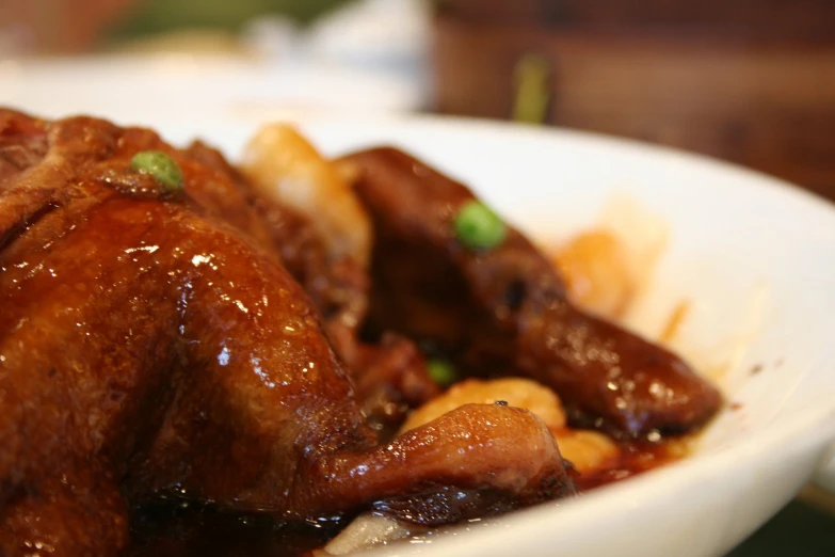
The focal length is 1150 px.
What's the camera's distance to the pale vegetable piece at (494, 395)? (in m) 0.213 metres
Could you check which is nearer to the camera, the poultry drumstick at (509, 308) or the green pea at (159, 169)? the green pea
